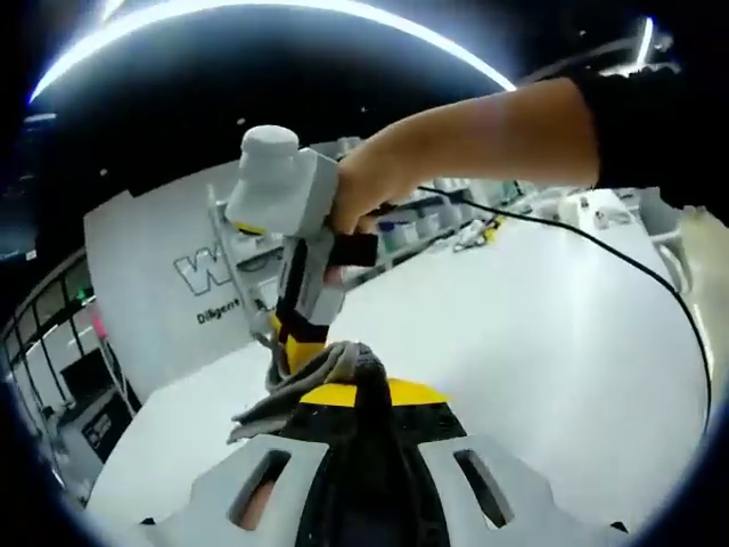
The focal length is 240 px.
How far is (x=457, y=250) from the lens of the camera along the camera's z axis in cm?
107.9

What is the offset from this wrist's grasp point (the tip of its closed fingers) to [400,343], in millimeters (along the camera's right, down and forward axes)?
(61, 79, 308)

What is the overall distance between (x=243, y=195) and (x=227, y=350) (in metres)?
2.745

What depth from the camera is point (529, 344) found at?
254 mm

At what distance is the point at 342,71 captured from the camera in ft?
6.562

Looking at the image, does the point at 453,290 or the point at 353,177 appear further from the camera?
the point at 453,290

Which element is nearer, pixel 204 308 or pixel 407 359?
pixel 407 359

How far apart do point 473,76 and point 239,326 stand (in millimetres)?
4966

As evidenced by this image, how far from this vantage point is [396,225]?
12.845 ft

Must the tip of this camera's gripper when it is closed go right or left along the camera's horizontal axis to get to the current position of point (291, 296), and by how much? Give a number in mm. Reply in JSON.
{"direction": "left", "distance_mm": 64}

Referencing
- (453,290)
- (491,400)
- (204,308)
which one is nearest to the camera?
(491,400)

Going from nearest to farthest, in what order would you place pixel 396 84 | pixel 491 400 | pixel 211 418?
1. pixel 491 400
2. pixel 211 418
3. pixel 396 84

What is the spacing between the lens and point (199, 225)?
2275 mm

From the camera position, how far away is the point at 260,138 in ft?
0.410

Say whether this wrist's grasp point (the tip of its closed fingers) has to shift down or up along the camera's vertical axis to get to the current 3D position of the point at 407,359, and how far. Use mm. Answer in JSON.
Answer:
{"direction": "down", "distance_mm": 87}

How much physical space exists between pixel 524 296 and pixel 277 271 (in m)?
2.716

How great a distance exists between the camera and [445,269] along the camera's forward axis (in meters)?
0.826

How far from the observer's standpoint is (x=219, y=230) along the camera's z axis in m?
1.820

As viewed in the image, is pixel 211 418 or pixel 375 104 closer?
pixel 211 418

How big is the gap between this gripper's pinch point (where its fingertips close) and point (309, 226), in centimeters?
10.4

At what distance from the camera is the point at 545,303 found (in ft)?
1.043

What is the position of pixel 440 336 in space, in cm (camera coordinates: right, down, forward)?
(12.2, 10.8, 39.4)

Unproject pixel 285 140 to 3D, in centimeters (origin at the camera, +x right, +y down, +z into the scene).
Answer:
(-5.4, -8.5, 13.4)

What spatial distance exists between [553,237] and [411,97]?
11.488ft

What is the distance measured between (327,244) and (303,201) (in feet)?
0.121

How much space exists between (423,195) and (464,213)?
1290mm

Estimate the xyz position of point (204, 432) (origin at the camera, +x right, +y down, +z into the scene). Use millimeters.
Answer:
(-308, 299, 304)
